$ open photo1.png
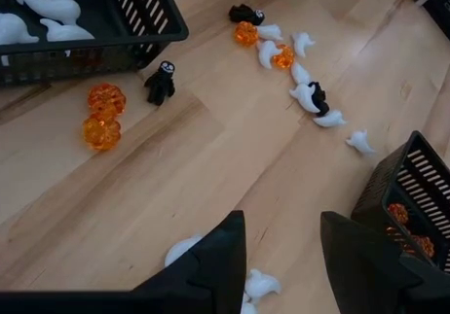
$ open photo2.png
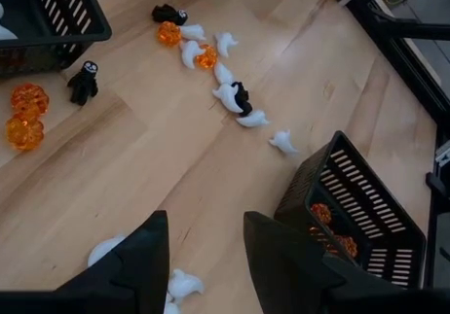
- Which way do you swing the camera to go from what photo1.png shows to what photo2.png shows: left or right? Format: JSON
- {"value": "right"}
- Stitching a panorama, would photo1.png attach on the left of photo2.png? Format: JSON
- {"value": "yes"}
